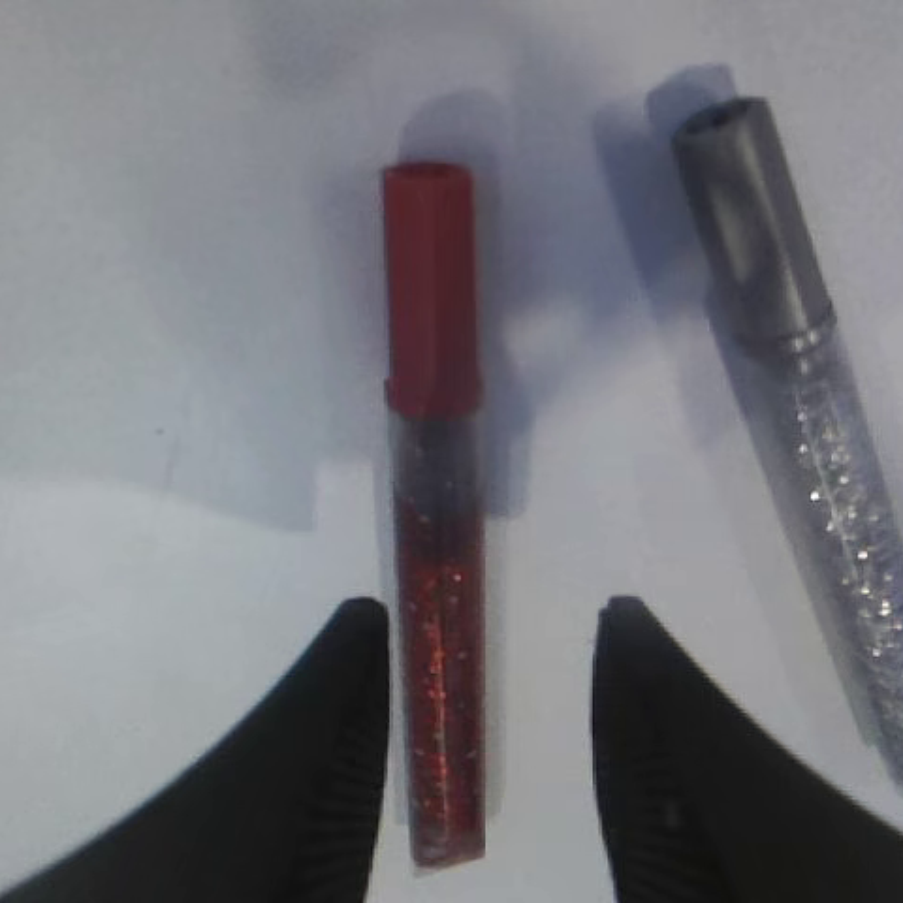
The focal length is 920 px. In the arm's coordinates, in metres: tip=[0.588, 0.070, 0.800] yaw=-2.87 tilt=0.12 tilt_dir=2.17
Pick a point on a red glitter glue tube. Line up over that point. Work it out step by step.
Red glitter glue tube: at (435, 529)
Going straight down, the gripper lands at: (486, 556)
Error right in the picture ≈ -0.008 m
Error up in the picture ≈ 0.005 m
Picture right, in the arm's axes = (cos(yaw), sin(yaw)) = (cos(-2.87), sin(-2.87)) = (-0.963, -0.268)
Picture up, in the arm's axes = (-sin(yaw), cos(yaw)) = (0.268, -0.963)
Move = error right * picture right + error up * picture up = -0.008 * (-0.963, -0.268) + 0.005 * (0.268, -0.963) = (0.009, -0.003) m
Goal = tip + move = (0.588, 0.070) + (0.009, -0.003) = (0.597, 0.067) m
Distance to move = sqrt(0.009^2 + (-0.003)^2) = 0.009 m
Already lined up (within 0.02 m)? 0.009 < 0.02, so yes
